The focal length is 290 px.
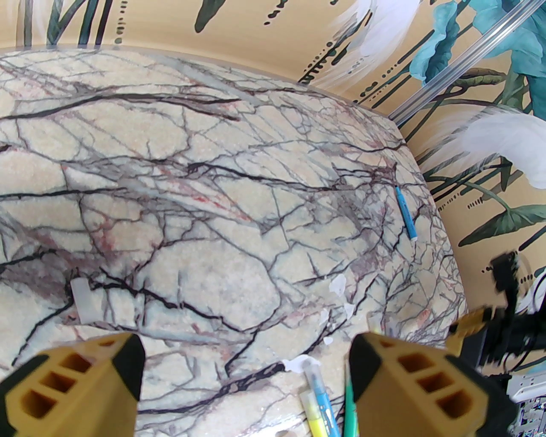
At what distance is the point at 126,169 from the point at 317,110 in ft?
1.24

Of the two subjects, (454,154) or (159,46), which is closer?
(159,46)

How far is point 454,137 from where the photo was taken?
0.63 metres

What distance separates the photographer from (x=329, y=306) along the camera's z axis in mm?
315

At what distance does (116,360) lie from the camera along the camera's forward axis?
69mm

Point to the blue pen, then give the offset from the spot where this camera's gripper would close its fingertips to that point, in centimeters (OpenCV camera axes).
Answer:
(406, 213), offset (31.5, -3.8, 39.9)

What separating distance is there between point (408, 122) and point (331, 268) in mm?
674

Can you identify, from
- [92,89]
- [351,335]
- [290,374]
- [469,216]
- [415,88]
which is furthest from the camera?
[415,88]

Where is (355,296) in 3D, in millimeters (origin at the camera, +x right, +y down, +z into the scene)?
(143, 115, 344)

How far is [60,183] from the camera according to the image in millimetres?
221

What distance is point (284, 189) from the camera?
0.36 metres

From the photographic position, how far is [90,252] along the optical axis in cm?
21.3

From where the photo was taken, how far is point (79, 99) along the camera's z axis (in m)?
0.27

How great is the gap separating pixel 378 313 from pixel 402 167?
409 millimetres

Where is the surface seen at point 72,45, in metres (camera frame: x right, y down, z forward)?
(-0.258, -0.242, 0.300)

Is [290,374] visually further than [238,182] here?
No

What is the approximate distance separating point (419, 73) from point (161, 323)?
811 millimetres

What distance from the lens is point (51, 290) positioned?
181 millimetres
